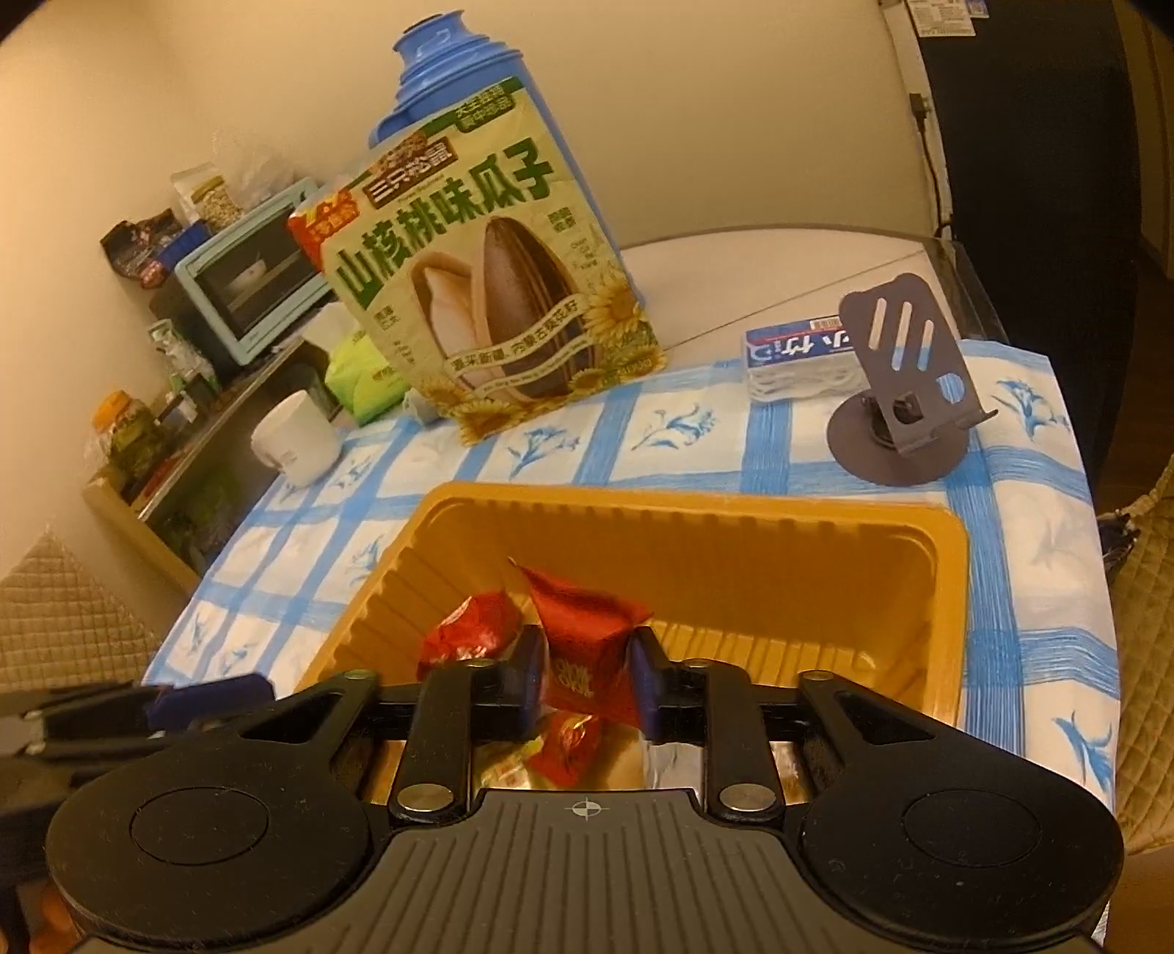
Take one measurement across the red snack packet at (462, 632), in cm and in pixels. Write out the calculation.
Physical size ≈ 5.3 cm
Edge pixels: (420, 646), (520, 614)
Apparent size = √((520 - 420)² + (646 - 614)²) = 105 px
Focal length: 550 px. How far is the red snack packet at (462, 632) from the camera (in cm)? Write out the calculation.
Distance = focal length · physical size / apparent size = 550 · 5.3 / 105 = 27.8 cm
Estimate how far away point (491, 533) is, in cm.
29.7
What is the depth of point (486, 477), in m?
0.42
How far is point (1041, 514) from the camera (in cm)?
20.5
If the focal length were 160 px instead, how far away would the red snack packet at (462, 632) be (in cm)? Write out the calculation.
Distance = focal length · physical size / apparent size = 160 · 5.3 / 105 = 8.1 cm
